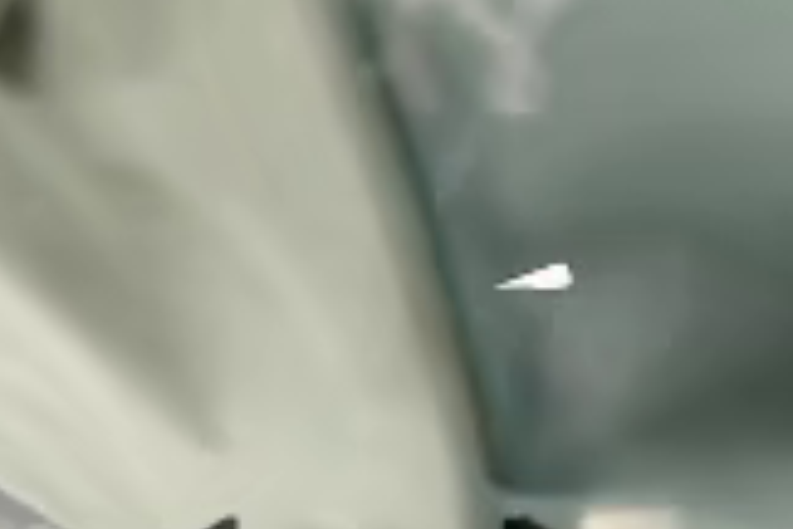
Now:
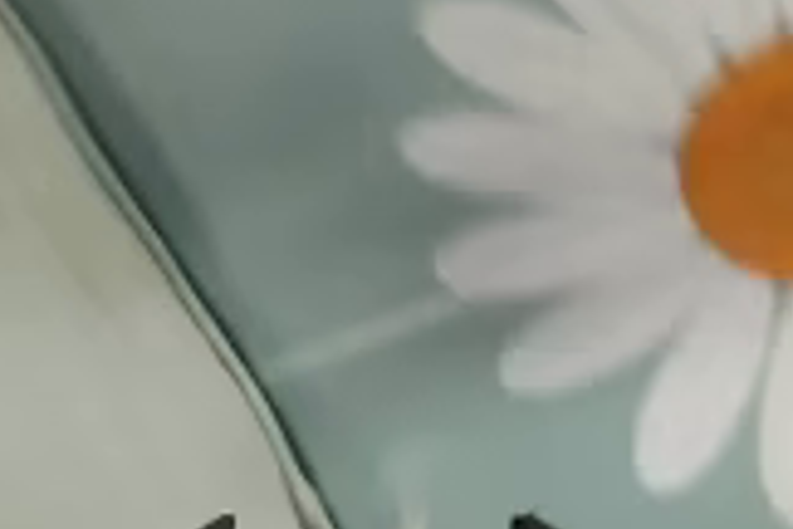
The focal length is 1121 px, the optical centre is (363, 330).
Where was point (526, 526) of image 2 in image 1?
on the gripper
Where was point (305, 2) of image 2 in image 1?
out of view
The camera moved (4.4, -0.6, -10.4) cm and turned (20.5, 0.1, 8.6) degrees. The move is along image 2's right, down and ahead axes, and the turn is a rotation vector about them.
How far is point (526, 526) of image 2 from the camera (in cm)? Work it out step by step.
Same point in image 1: it moves with the camera, so can't triangulate
Depth: about 19.0 cm
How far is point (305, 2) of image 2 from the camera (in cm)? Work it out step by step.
Same point in image 1: out of view, so can't triangulate
Depth: about 18.0 cm
